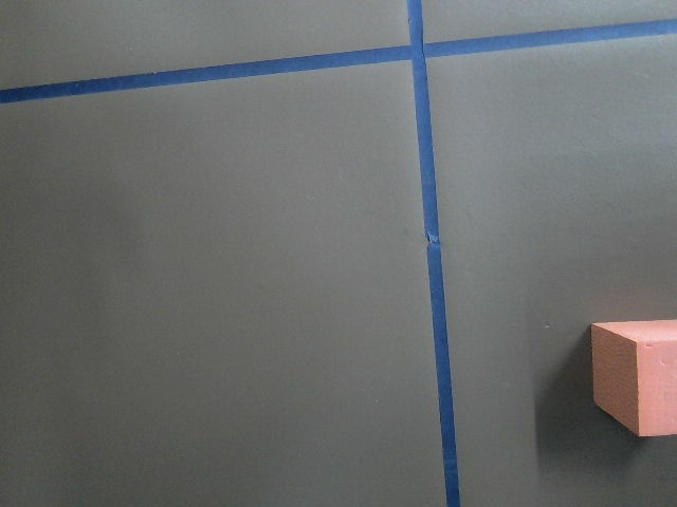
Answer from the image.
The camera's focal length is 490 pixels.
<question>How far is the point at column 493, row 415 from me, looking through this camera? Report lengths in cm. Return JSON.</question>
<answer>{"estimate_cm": 36.2}</answer>
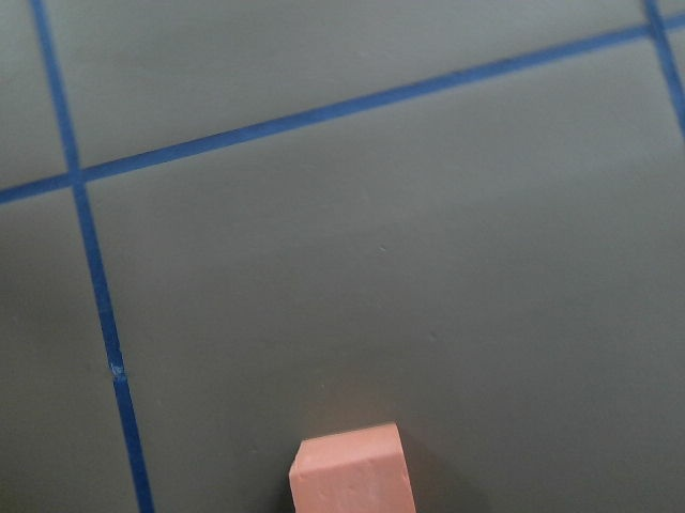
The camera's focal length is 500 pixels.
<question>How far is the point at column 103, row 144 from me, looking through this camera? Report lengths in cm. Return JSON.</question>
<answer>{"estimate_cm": 33.8}</answer>
